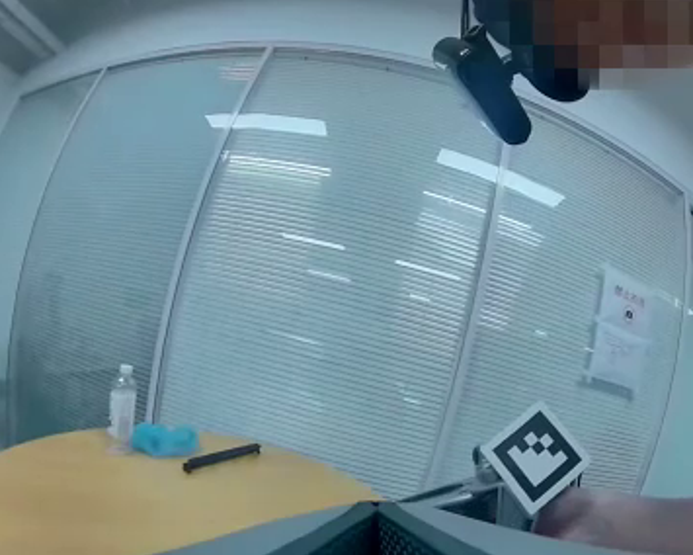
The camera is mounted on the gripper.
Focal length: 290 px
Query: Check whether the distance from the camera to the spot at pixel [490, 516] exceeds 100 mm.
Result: yes
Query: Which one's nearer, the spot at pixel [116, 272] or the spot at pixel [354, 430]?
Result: spot at pixel [354, 430]
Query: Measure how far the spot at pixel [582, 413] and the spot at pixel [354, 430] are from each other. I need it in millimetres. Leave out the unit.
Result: 915
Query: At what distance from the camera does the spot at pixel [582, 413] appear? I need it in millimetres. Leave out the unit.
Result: 856
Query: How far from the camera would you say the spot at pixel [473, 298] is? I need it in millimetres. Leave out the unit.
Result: 983
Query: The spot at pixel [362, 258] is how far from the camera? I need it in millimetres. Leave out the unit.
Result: 1036
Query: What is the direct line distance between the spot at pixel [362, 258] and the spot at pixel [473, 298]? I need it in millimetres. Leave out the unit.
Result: 414
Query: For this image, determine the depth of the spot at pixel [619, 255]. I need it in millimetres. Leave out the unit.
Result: 997
